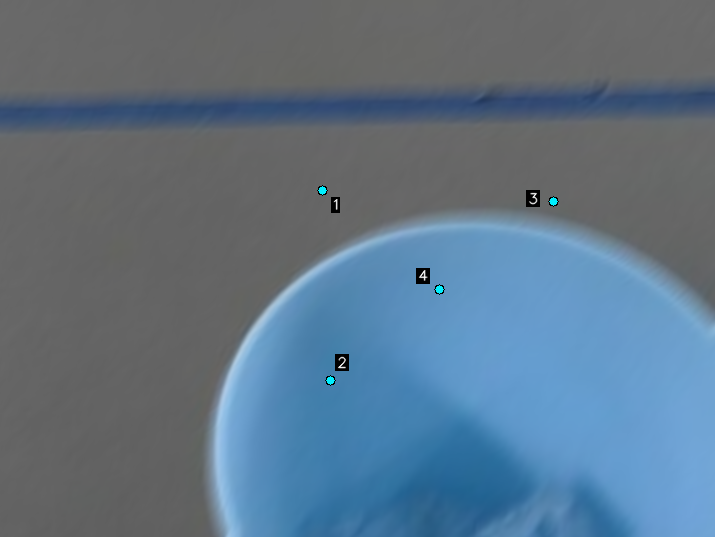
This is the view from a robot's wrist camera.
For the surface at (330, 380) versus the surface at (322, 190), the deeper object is the surface at (322, 190).
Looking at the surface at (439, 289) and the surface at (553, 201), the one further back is the surface at (553, 201).
